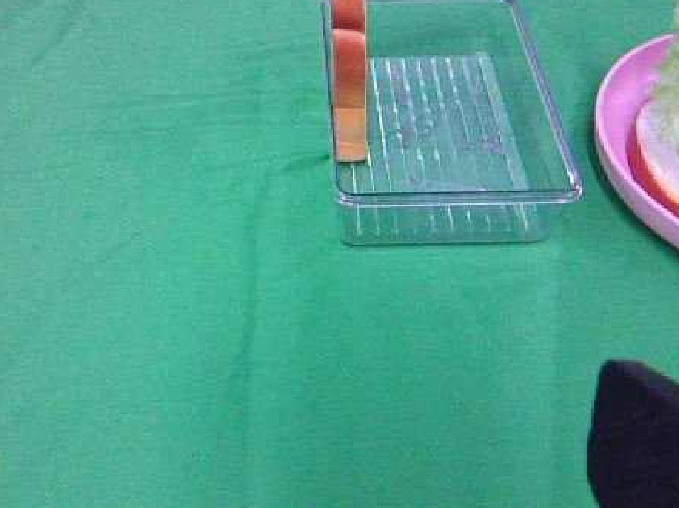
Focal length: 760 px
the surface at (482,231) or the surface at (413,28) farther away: the surface at (413,28)
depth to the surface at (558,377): 40.5 cm
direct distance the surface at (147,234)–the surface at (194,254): 3.3 cm
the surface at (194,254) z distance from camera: 44.3 cm
